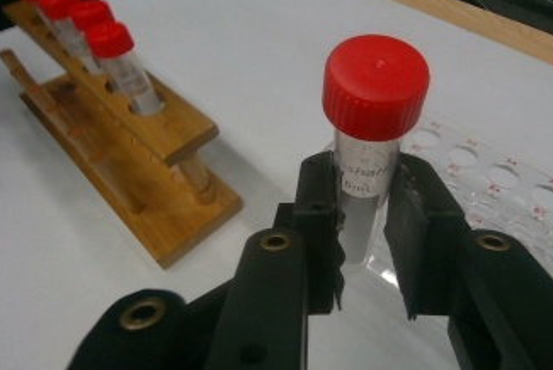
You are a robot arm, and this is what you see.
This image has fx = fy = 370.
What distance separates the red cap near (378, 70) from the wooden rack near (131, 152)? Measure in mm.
281mm
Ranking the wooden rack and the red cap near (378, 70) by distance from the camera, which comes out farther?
the wooden rack
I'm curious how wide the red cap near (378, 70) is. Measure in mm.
17mm
